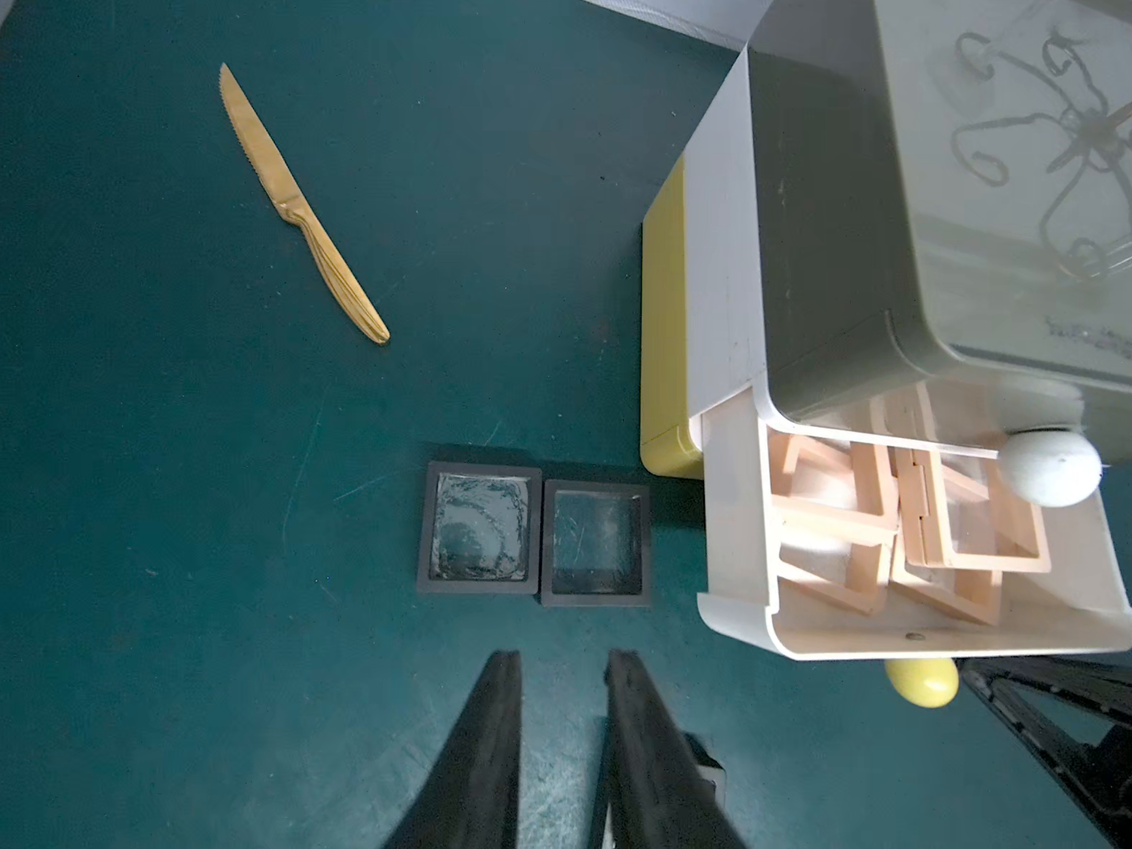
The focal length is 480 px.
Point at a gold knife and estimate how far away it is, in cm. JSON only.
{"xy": [256, 143], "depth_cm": 32.1}
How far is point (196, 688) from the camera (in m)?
0.246
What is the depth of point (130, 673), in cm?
24.1
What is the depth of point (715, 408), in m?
0.243
